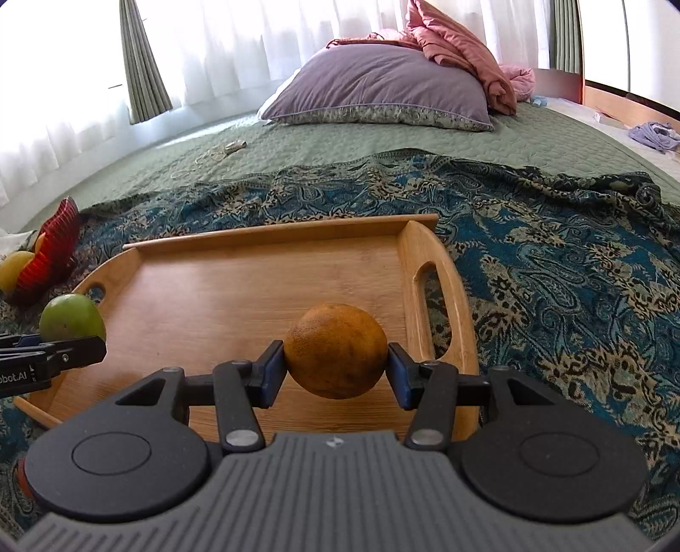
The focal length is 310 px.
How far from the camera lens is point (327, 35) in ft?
3.906

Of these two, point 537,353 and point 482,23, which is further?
point 482,23

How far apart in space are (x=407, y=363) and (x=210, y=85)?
5.798ft

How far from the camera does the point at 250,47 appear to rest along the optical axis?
1246mm

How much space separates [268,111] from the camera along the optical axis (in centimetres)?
89.1

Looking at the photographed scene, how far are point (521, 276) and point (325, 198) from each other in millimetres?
259

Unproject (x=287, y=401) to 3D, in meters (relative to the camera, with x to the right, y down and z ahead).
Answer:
(-0.029, 0.078, 0.177)

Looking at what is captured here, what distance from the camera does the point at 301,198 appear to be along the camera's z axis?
414mm

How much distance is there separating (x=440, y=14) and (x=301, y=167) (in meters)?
0.823

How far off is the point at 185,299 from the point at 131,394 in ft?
0.702

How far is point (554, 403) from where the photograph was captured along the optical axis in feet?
0.201

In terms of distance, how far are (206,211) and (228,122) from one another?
1049 mm

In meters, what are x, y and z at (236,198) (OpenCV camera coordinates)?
(-0.148, -0.108, 0.453)

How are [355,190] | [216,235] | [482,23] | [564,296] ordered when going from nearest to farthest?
1. [564,296]
2. [216,235]
3. [355,190]
4. [482,23]

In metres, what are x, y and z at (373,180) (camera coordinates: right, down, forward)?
(0.051, -0.120, 0.412)

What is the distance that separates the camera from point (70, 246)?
364 millimetres

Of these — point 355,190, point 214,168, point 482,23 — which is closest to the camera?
point 355,190

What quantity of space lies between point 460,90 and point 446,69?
0.312 ft

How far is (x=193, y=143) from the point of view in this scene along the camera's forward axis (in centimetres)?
104.5

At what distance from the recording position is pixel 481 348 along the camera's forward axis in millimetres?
186

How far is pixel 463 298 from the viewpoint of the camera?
0.585 feet

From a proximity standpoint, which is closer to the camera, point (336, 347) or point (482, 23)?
point (336, 347)

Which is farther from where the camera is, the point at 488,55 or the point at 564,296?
the point at 488,55
